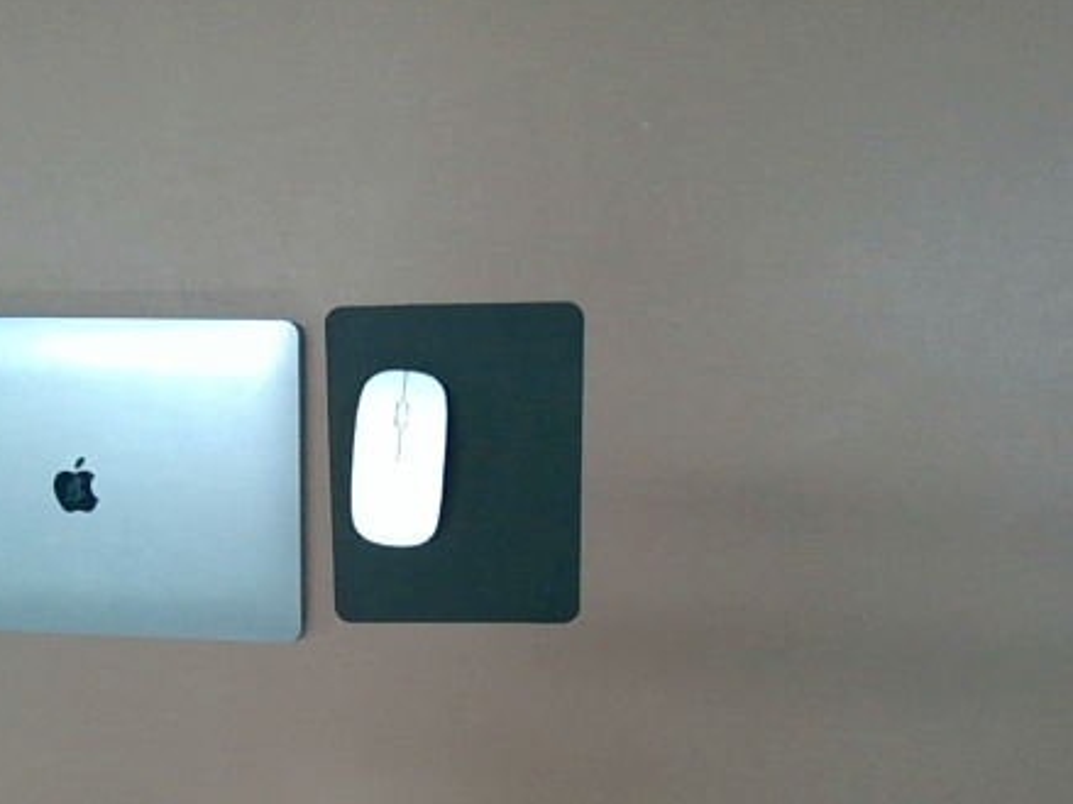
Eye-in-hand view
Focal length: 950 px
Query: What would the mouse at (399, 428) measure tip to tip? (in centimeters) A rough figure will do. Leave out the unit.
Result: 11
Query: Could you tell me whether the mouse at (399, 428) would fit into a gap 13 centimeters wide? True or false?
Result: True.
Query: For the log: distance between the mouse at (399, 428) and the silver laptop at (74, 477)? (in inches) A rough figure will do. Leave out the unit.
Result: 9
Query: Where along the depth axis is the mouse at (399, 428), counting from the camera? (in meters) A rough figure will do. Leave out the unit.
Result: 0.61
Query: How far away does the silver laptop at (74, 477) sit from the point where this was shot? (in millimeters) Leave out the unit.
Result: 630
